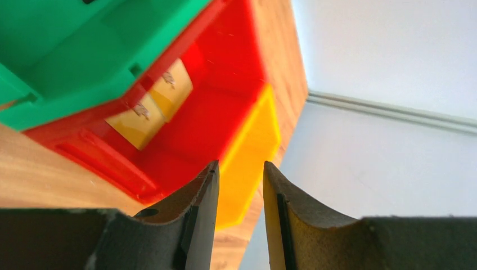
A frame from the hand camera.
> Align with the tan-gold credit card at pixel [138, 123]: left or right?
left
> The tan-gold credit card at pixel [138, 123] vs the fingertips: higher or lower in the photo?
higher
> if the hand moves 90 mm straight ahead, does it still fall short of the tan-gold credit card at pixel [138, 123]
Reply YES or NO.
NO
